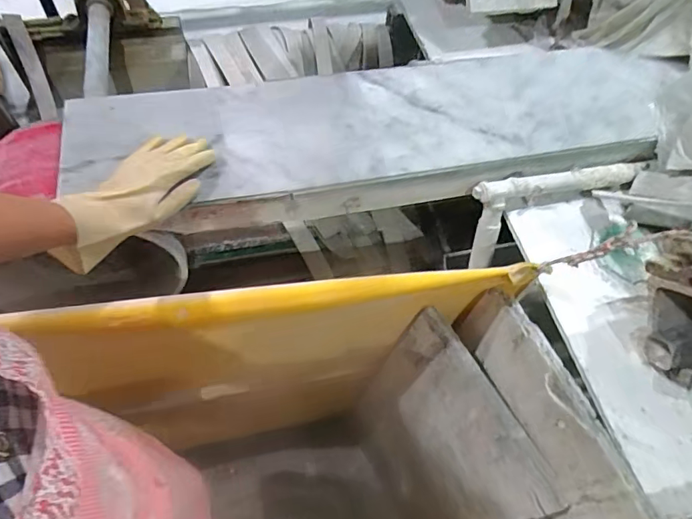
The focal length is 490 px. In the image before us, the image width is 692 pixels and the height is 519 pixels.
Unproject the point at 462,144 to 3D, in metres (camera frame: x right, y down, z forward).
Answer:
(0.158, -0.157, 0.660)

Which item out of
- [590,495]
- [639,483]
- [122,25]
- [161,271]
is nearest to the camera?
[639,483]

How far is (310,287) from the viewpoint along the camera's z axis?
59.3 cm

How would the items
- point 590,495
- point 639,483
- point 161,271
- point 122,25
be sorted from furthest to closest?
point 122,25
point 161,271
point 590,495
point 639,483

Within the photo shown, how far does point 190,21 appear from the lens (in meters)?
2.01

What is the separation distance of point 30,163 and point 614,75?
85.8 cm

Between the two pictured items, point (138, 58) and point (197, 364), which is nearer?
point (197, 364)

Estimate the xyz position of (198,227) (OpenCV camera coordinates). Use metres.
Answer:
(-0.189, -0.041, 0.614)

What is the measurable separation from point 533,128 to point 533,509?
0.52 meters

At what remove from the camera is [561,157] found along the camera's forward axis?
0.69 metres

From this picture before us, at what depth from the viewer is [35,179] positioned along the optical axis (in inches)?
23.26

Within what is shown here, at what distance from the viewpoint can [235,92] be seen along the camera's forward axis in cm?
67.7

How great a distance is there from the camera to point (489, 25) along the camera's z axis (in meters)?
0.93

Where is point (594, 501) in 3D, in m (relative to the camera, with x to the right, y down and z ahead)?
(0.288, 0.281, 0.583)

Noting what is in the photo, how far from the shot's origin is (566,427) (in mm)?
599

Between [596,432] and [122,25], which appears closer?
[596,432]

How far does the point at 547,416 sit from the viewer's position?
0.62m

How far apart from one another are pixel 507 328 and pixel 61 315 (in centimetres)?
56.1

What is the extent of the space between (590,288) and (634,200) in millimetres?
158

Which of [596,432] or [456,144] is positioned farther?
[456,144]

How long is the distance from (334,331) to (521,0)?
659 mm

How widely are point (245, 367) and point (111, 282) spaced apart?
0.27 m

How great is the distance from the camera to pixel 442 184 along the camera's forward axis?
66.8 cm
